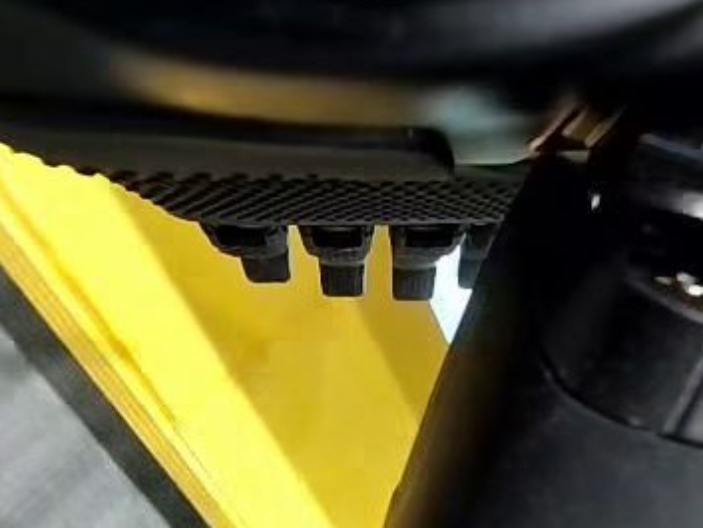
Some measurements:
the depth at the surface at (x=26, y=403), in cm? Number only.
64.9
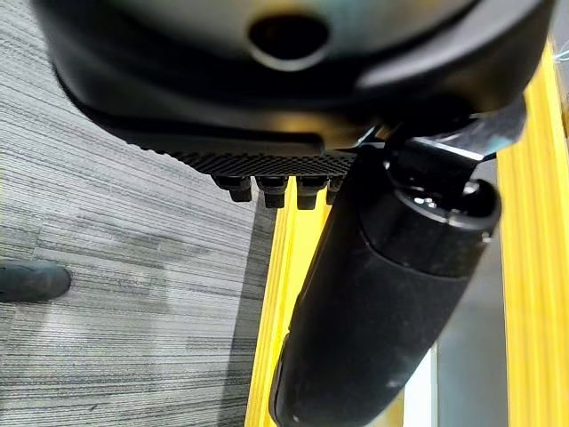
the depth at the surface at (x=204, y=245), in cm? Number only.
64.8
